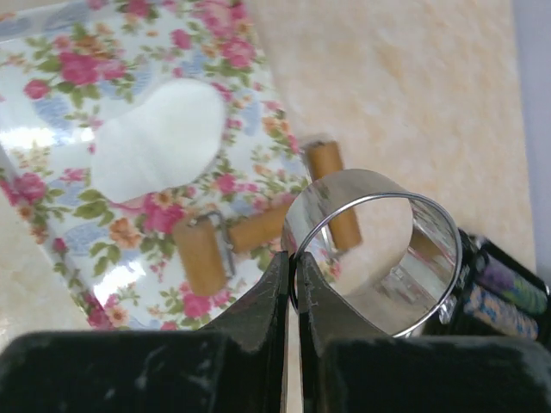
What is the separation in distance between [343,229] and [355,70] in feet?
0.55

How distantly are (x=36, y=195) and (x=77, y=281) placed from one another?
68 mm

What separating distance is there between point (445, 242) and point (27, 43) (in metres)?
0.29

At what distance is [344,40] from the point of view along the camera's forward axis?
37.7 cm

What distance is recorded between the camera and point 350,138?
0.39 metres

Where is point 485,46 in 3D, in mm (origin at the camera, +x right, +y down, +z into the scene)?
(284, -217, 477)

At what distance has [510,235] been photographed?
21.21 inches

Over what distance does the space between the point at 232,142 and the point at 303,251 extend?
210 millimetres

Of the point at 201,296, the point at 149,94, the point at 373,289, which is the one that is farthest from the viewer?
the point at 201,296

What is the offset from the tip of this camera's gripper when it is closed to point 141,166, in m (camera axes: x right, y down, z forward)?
(-0.111, -0.052, 0.148)

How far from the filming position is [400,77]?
414 mm

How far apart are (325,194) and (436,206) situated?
0.159ft

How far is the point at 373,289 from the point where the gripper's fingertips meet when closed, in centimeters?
6.7

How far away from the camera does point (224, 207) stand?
0.33 m

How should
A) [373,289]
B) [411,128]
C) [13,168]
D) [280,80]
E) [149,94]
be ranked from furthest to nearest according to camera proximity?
[411,128] → [280,80] → [149,94] → [13,168] → [373,289]

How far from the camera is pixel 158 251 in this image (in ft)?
1.01

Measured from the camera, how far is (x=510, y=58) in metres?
0.50

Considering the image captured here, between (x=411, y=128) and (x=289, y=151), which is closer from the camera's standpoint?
(x=289, y=151)

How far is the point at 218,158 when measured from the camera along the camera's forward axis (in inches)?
12.77

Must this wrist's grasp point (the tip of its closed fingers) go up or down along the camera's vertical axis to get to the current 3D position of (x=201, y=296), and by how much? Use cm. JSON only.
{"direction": "down", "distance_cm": 5.6}

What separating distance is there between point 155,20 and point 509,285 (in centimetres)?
50.3

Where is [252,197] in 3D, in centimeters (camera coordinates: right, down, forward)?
(-2.0, -0.8, 34.2)

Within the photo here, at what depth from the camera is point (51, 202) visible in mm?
276

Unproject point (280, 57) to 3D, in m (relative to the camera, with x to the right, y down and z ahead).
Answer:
(0.005, -0.139, 0.347)

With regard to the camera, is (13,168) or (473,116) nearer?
(13,168)

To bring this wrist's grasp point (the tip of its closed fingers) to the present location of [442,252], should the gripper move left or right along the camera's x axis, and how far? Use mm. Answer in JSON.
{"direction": "right", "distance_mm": 70}

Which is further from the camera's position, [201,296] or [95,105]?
[201,296]
